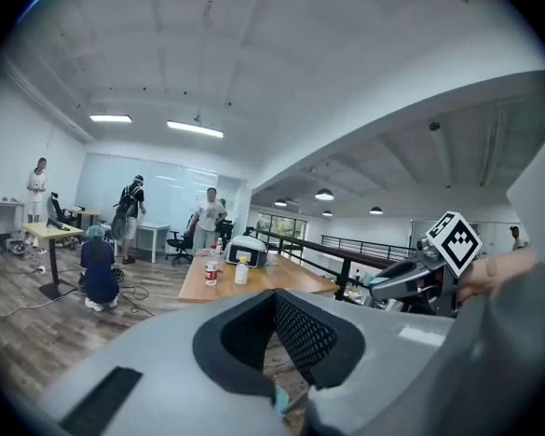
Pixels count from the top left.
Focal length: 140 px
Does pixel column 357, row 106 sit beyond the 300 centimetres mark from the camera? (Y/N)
N.

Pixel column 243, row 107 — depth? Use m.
Around 2.796 metres.

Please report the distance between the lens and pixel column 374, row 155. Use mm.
Around 3401 millimetres.

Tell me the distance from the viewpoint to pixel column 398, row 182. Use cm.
Around 433.1 centimetres.

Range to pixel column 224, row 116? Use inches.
Around 115.2 inches.

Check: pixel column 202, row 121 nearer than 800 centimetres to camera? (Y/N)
Y.

